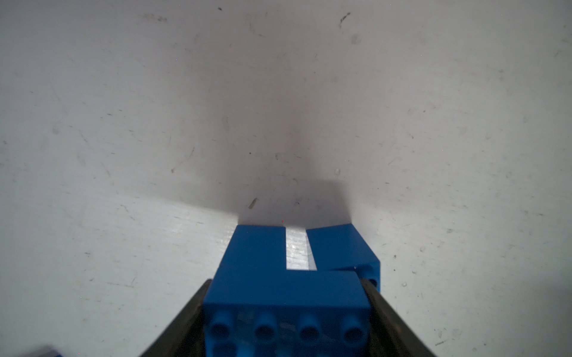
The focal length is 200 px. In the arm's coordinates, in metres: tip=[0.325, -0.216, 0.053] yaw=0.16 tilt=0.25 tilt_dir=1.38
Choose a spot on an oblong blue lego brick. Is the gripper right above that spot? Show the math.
Oblong blue lego brick: at (284, 294)
Going straight down, the gripper lands at: (279, 240)
Gap right in the image ≈ -0.001 m
Gap up in the image ≈ 0.011 m, ignoring height (the point only appears below the landing spot because of the viewpoint)
Image right, in the arm's axes = (cos(yaw), sin(yaw)) = (cos(0.16), sin(0.16)) = (0.987, 0.159)
Image up, in the arm's axes = (-sin(yaw), cos(yaw)) = (-0.159, 0.987)
Move = gap right * image right + gap up * image up = -0.001 * (0.987, 0.159) + 0.011 * (-0.159, 0.987) = (-0.003, 0.011) m
Target = tip + move = (0.325, -0.216) + (-0.003, 0.011) = (0.322, -0.205) m
Length of the move = sqrt((-0.003)^2 + 0.011^2) = 0.011 m
Lined up (within 0.02 m)? 0.011 < 0.02, so yes
